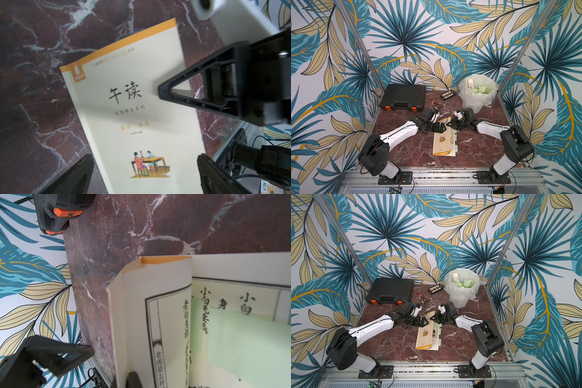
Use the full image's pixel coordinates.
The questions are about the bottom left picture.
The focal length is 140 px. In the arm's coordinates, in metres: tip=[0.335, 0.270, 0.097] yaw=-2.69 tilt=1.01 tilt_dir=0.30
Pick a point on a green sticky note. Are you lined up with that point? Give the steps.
Green sticky note: pixel (267, 359)
Going straight down, the gripper lands at: (146, 367)
Offset right in the image: about 0.047 m
Offset up in the image: about 0.014 m
Image right, in the arm's axes = (cos(yaw), sin(yaw)) = (cos(-2.69), sin(-2.69)) = (-0.900, -0.436)
Image up, in the arm's axes = (-sin(yaw), cos(yaw)) = (0.436, -0.900)
Move = offset right * image right + offset up * image up = 0.047 * (-0.900, -0.436) + 0.014 * (0.436, -0.900) = (-0.036, -0.033) m
Target = tip + move = (0.335, 0.270) + (-0.036, -0.033) = (0.299, 0.237) m
Distance to move = sqrt((-0.036)^2 + (-0.033)^2) = 0.049 m
Lined up (within 0.02 m)? 0.049 >= 0.02, so no
